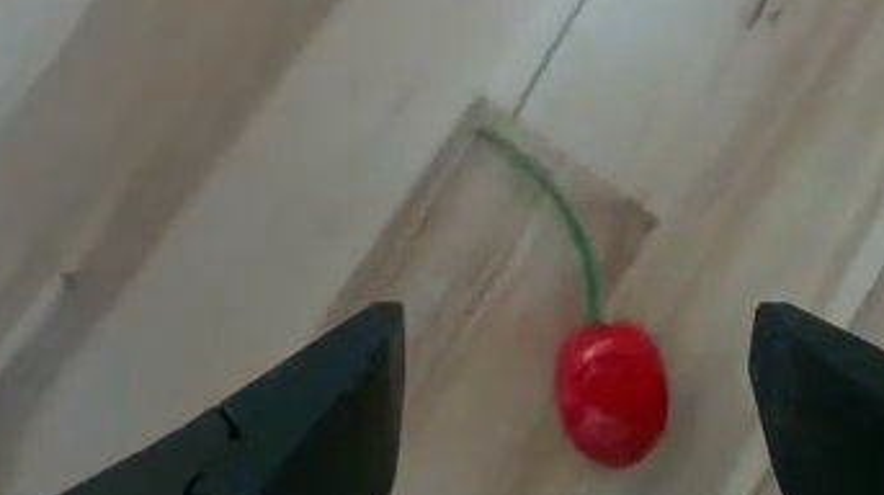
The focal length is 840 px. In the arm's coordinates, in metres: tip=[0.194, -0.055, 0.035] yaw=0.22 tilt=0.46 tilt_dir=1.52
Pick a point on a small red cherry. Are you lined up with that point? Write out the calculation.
Small red cherry: pixel (614, 390)
Spot straight below the gripper: (537, 327)
Error right in the picture: about 0.012 m
Error up in the picture: about -0.011 m
Picture right, in the arm's axes = (cos(yaw), sin(yaw)) = (cos(0.22), sin(0.22)) = (0.976, 0.218)
Picture up, in the arm's axes = (-sin(yaw), cos(yaw)) = (-0.218, 0.976)
Move = error right * picture right + error up * picture up = 0.012 * (0.976, 0.218) + (-0.011) * (-0.218, 0.976) = (0.014, -0.008) m
New position = tip + move = (0.194, -0.055) + (0.014, -0.008) = (0.208, -0.063) m
Length of the move = sqrt(0.014^2 + (-0.008)^2) = 0.016 m
Lined up (within 0.02 m)? 0.016 < 0.02, so yes
